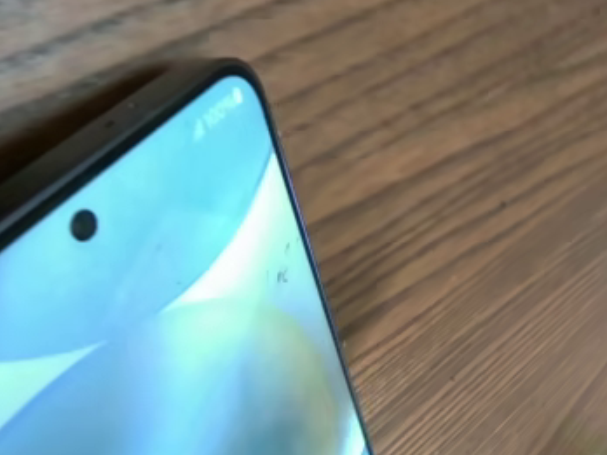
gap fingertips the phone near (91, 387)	44 mm
